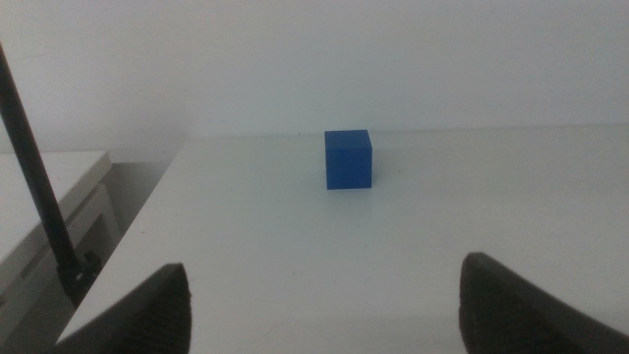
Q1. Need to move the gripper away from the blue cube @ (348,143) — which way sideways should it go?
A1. left

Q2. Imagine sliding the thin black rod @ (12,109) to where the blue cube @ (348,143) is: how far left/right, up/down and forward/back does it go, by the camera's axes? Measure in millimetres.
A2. 320 to the right, 25 down and 76 forward

